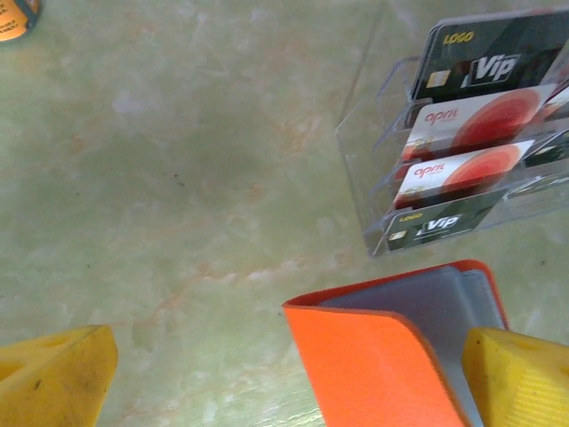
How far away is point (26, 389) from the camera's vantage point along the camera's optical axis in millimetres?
64

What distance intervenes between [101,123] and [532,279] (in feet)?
1.14

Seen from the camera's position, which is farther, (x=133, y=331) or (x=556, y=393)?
(x=133, y=331)

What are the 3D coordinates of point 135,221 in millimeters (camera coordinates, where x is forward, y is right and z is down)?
(232, -99, 5)

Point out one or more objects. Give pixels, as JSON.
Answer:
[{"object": "clear rack", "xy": [373, 151]}]

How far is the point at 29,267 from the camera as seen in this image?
0.711ft

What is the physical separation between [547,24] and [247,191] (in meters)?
0.19

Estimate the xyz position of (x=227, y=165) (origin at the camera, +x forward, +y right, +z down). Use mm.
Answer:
(247, -41, -33)

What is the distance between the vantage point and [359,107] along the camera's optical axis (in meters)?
0.27

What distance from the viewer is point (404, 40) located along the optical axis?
286mm

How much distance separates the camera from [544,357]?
72 millimetres

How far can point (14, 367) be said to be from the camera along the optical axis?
0.227ft

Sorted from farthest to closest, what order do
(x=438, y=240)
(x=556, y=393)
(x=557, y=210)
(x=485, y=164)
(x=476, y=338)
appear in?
(x=557, y=210) → (x=438, y=240) → (x=485, y=164) → (x=476, y=338) → (x=556, y=393)

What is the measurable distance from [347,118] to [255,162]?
0.08m

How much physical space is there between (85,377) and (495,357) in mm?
97

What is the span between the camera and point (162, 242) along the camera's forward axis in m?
0.23

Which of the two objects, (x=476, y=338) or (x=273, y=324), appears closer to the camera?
(x=476, y=338)

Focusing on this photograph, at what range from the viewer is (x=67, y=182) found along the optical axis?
0.23 m
